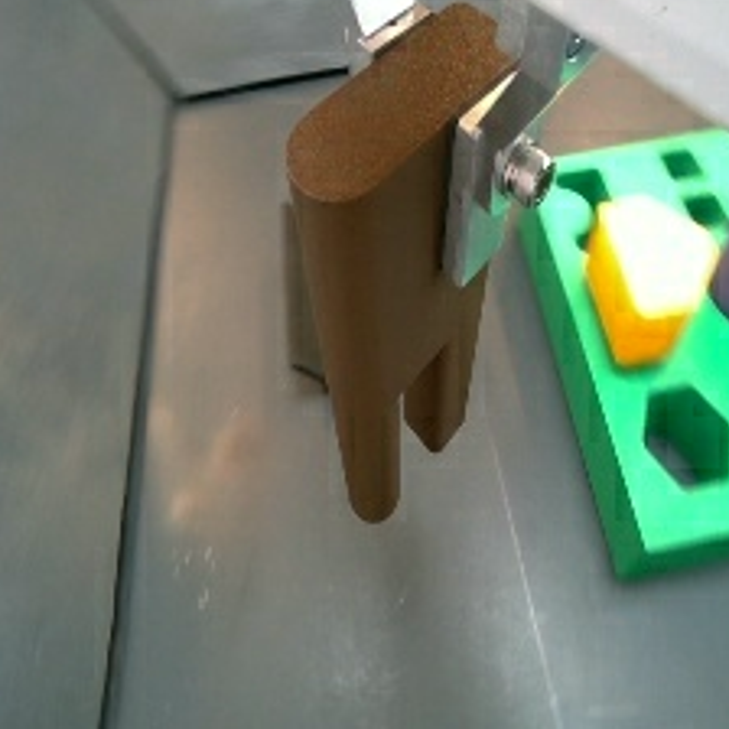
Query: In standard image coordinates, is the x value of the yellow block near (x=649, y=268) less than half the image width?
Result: no
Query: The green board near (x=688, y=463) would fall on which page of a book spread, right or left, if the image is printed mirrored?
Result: left
